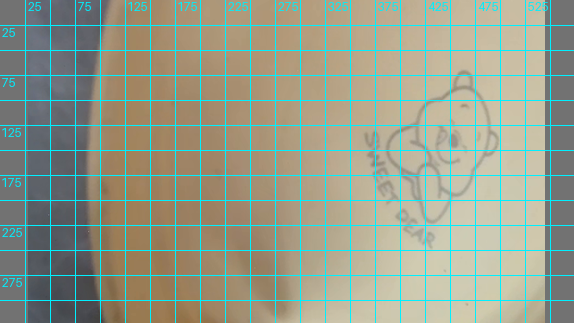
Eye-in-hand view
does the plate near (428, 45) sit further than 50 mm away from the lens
Yes

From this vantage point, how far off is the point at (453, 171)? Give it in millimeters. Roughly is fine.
126 mm

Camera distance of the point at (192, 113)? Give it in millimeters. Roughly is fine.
79 mm

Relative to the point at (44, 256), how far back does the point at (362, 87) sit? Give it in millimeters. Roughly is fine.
25 mm

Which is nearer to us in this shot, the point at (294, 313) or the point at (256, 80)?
The point at (256, 80)

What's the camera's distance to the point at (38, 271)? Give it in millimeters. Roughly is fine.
77 mm

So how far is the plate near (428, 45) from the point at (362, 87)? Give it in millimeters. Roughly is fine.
24 mm

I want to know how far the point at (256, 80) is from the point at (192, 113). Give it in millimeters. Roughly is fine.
17 mm

